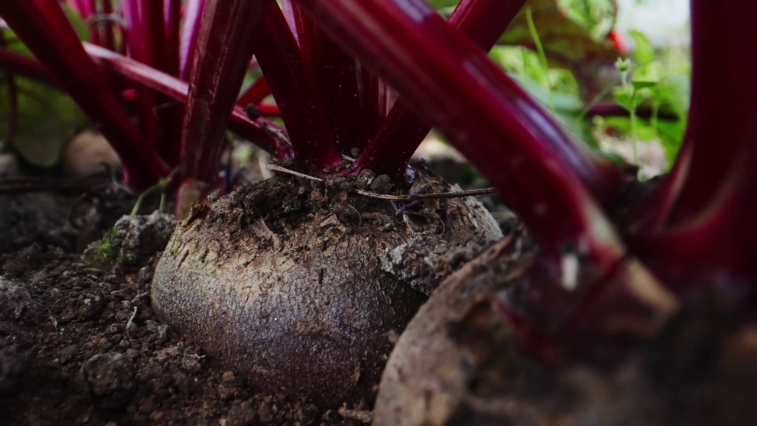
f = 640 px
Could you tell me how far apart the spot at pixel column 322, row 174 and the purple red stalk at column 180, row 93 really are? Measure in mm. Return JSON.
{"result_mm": 52}
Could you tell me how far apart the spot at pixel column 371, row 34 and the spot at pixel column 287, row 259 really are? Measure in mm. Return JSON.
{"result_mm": 53}
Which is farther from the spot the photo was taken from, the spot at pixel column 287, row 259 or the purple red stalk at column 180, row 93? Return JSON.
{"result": "purple red stalk at column 180, row 93"}
